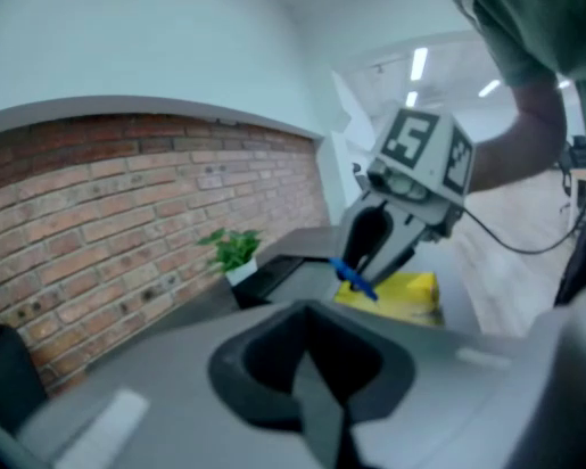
Query: how much behind the surface at (x=450, y=272) is the surface at (x=409, y=77)
Use mm. Use a full sentence.
Result: Depth-wise, the surface at (x=409, y=77) exceeds the surface at (x=450, y=272) by 2234 millimetres.
Query: Along the viewing direction, how far away is the surface at (x=442, y=183), in mm? Use a full sentence.
Result: The photo places the surface at (x=442, y=183) at a depth of 97 millimetres.
Query: Is it the surface at (x=205, y=80) or the surface at (x=311, y=151) that's farther from the camera? Use a full sentence.
Result: Of the surface at (x=205, y=80) and the surface at (x=311, y=151), the more distant from the viewpoint is the surface at (x=311, y=151).
Query: Report the depth value at the surface at (x=151, y=199). Use mm. Use a full sentence.
Result: The surface at (x=151, y=199) appears at a camera distance of 477 millimetres.
Query: I'd like the distance from the camera to the surface at (x=190, y=96). Use mm. Use a full sentence.
Result: The distance from the camera to the surface at (x=190, y=96) is 426 millimetres.
